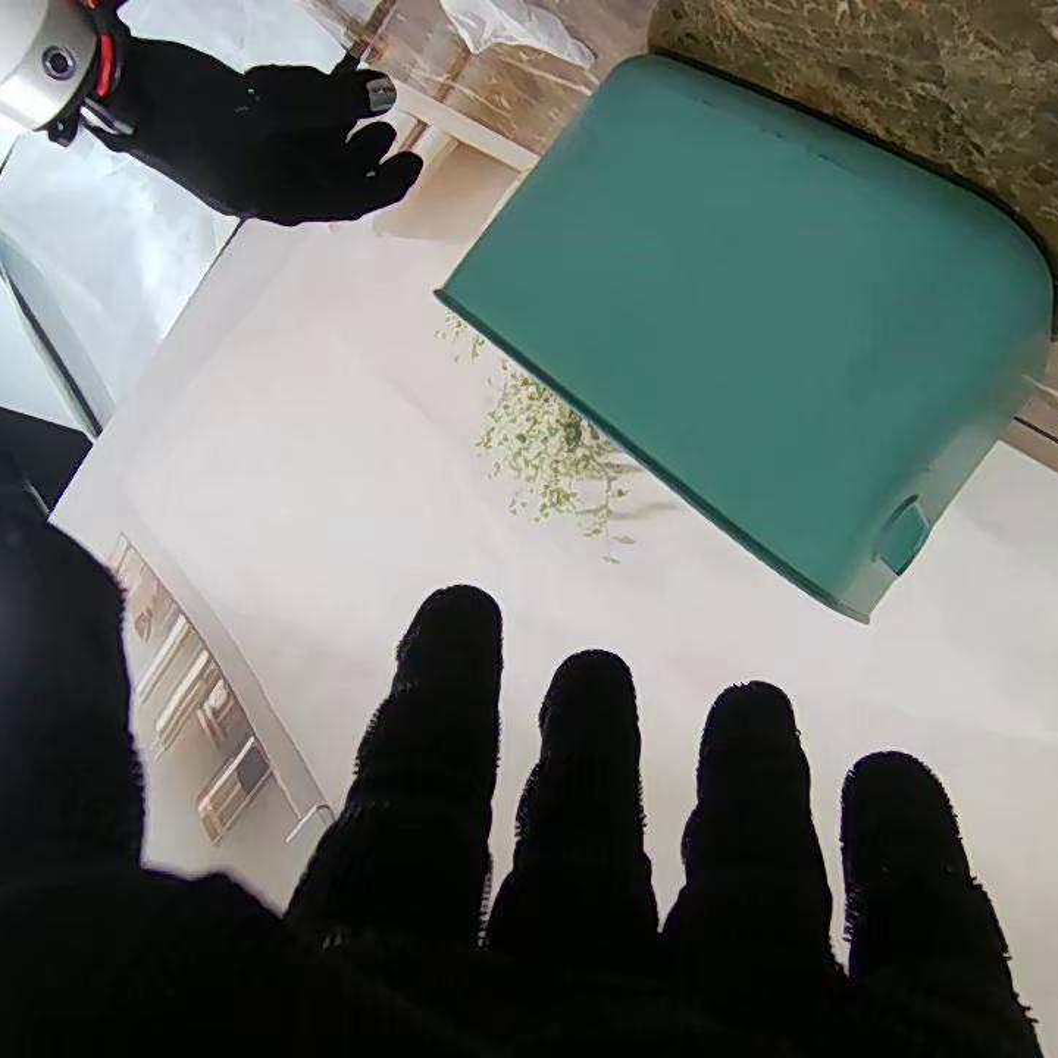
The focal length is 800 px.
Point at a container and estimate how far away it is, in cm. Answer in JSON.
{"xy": [753, 326], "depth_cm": 30.4}
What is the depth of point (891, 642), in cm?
56.8
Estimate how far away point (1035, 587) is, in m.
0.530
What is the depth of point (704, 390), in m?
0.306
